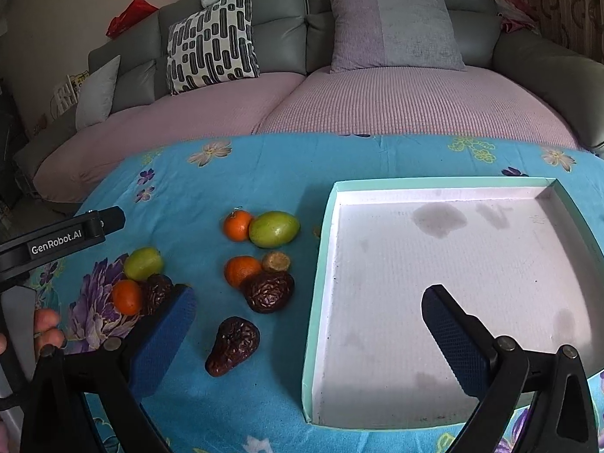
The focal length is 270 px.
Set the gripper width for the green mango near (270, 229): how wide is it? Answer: 36 millimeters
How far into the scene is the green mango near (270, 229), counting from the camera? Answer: 256 millimeters
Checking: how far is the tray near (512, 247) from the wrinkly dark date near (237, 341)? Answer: 263 millimeters
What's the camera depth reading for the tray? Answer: 205 millimeters
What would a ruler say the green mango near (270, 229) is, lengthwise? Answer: 51 millimeters
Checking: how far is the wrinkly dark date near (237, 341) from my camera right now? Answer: 174 millimeters
